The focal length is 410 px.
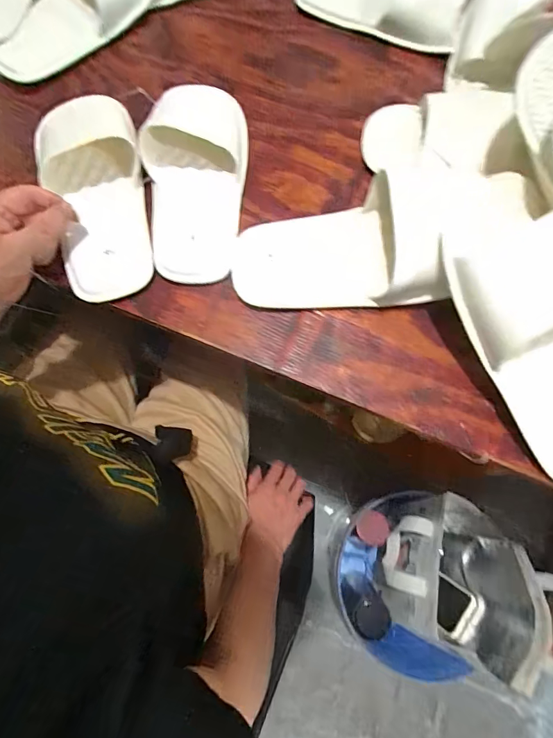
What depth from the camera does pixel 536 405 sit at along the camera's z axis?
33.2 centimetres

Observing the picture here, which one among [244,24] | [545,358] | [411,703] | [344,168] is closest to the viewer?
[545,358]

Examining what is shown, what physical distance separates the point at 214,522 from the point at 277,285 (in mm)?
260

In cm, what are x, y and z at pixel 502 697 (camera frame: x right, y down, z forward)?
(46.3, 67.2, 83.2)

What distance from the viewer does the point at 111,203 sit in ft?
1.36

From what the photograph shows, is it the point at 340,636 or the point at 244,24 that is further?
the point at 340,636

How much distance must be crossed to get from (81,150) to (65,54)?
0.21m

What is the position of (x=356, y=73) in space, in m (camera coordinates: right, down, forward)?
(0.093, -0.344, 0.472)

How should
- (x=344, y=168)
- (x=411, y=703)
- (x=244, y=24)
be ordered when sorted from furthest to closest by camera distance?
(x=411, y=703) → (x=244, y=24) → (x=344, y=168)

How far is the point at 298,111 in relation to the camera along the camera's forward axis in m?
0.45

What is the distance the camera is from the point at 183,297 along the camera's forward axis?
38.5cm

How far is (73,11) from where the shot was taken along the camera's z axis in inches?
19.18

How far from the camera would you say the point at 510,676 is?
557 millimetres

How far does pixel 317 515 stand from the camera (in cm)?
95.8

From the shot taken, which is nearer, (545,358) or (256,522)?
(545,358)

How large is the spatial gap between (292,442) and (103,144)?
0.77 meters

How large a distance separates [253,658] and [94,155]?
540 mm

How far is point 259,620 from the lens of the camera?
440 mm

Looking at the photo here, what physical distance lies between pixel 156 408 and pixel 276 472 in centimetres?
19.3

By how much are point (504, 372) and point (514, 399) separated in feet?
0.08

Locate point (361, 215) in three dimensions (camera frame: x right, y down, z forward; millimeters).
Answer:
(81, -147, 387)

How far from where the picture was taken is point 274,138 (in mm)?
444
